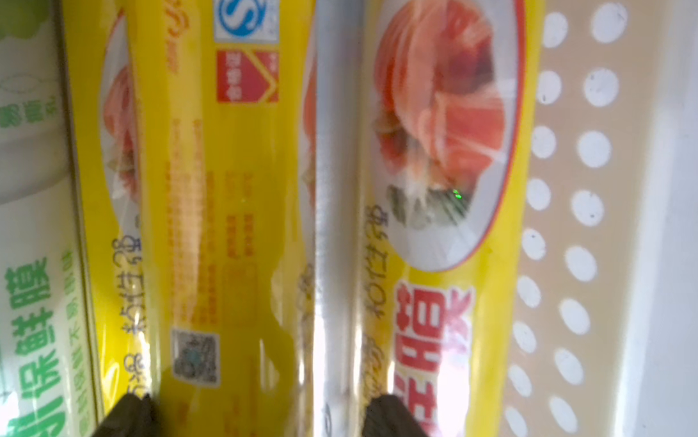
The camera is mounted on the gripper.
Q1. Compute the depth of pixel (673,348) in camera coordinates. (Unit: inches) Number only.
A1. 10.9

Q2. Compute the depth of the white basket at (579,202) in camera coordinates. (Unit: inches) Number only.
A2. 5.3

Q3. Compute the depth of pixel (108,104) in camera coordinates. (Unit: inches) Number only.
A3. 3.7

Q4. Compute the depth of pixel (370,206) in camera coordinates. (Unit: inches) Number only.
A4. 4.3

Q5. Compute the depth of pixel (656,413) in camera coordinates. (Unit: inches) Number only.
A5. 11.3

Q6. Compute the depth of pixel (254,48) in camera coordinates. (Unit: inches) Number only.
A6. 2.8

